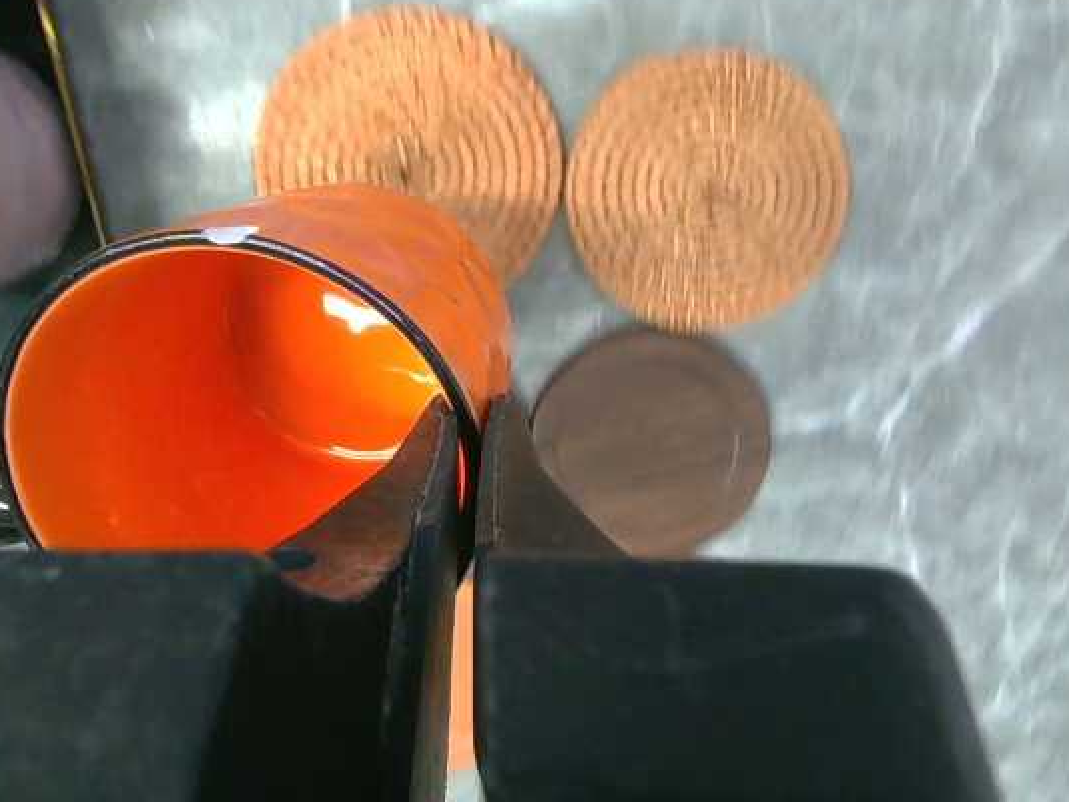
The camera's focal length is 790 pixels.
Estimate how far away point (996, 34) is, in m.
0.269
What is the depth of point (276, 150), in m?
0.272
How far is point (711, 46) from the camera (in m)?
0.270
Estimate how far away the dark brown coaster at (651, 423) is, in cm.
30.3
